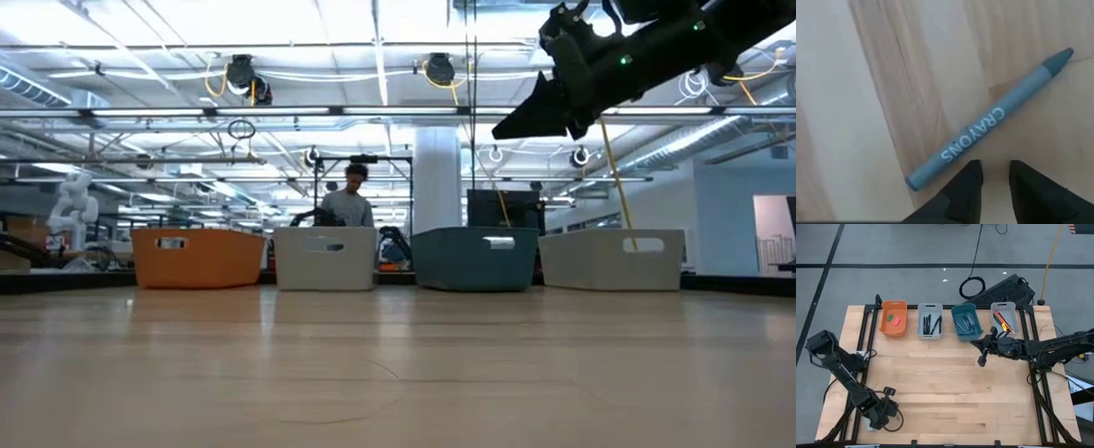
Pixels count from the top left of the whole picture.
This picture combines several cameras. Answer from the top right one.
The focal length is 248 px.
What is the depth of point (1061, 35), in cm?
9.7
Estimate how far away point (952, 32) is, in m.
0.10
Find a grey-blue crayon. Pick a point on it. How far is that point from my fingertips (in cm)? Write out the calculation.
Where the fingertips would meet: pixel (996, 172), depth ≈ 11.0 cm
Grey-blue crayon: pixel (990, 121), depth ≈ 9.5 cm
Forward = object depth − fingertip depth = 9.5 − 11.0 = -1.5 cm
Right of the fingertips ≈ -0.4 cm
Down from the fingertips ≈ -2.2 cm
Distance = √(forward² + right² + down²) = √((-1.5)² + (-0.4)² + (-2.2)²) = 2.7 cm
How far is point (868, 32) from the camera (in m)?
0.10
